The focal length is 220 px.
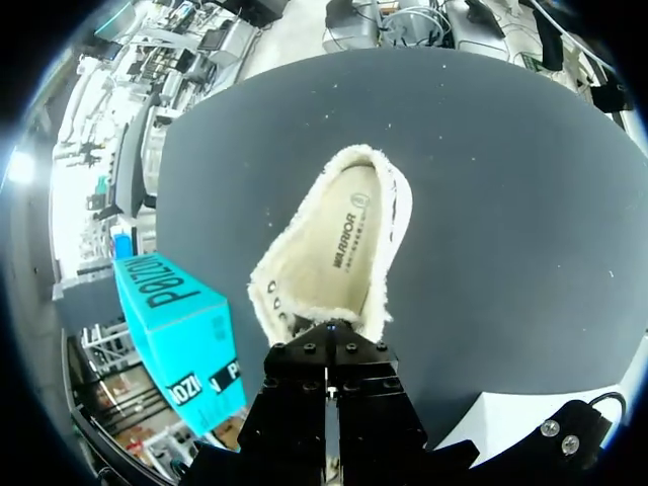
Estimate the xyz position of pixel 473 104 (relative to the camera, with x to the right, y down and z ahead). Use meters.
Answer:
(0.137, -0.138, 0.135)

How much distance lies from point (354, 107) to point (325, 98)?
0.135 feet

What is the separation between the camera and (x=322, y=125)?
0.686 feet

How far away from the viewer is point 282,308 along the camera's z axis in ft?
0.525

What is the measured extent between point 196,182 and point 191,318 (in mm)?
247

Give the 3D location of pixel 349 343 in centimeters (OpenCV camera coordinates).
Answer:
(0.9, 4.2, 8.9)

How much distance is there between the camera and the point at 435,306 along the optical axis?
0.182 metres

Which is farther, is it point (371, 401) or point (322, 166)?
point (322, 166)

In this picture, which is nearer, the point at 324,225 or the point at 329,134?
the point at 324,225

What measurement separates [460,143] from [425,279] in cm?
13.2

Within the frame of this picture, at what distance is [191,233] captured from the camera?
35.9cm

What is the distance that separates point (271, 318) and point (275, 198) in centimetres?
15.0

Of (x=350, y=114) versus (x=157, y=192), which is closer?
(x=350, y=114)

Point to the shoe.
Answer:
(340, 247)

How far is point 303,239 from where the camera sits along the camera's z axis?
16.7 cm

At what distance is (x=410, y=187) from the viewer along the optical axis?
0.589ft

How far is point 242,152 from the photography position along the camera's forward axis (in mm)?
269

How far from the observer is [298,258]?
0.168 meters
